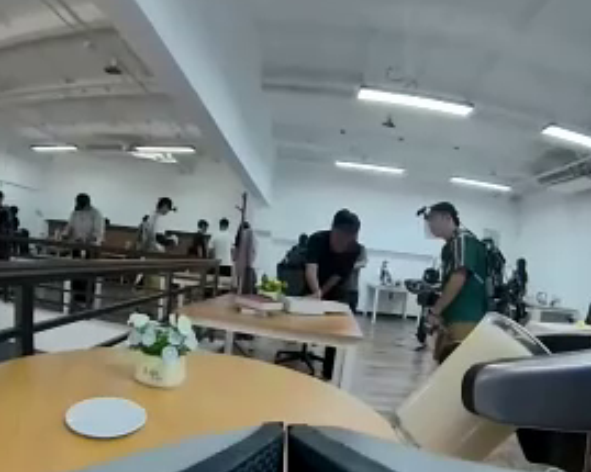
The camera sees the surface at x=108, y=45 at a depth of 3.408m.
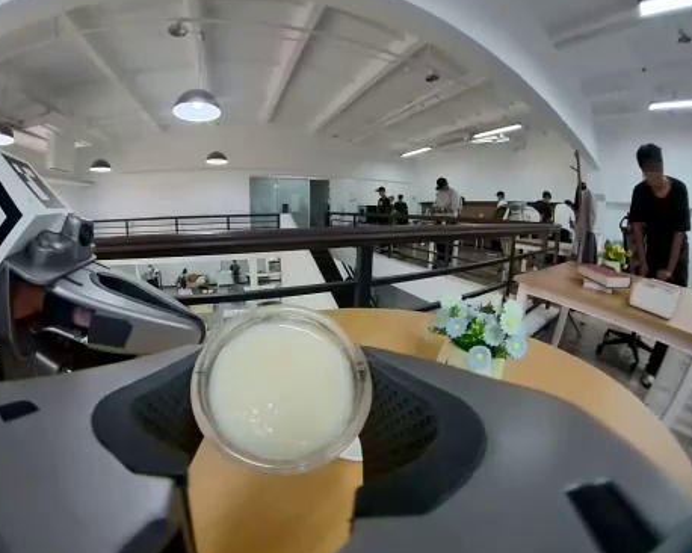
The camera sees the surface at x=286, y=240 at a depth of 0.766m.
